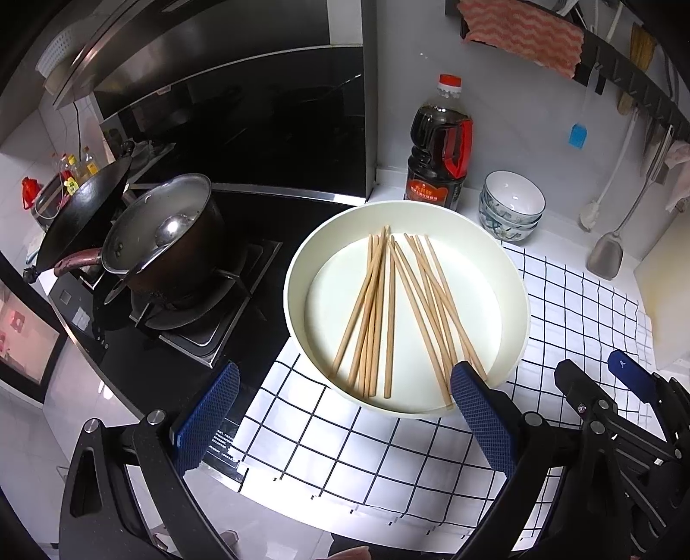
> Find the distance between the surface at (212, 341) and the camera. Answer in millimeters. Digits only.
336
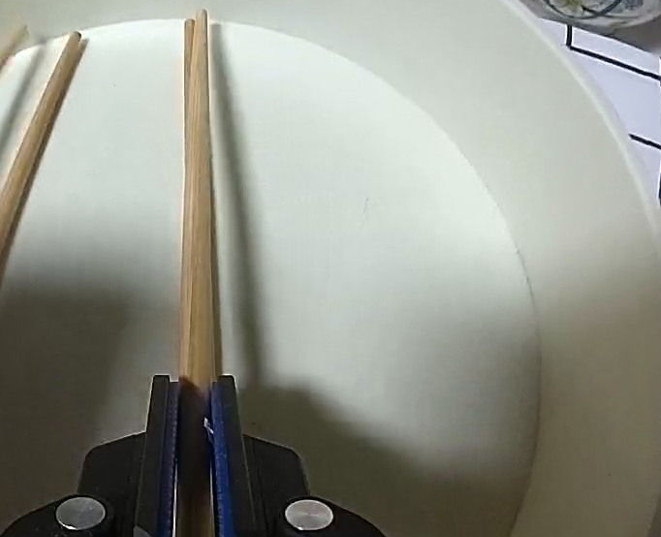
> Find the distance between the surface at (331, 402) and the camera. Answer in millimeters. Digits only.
155
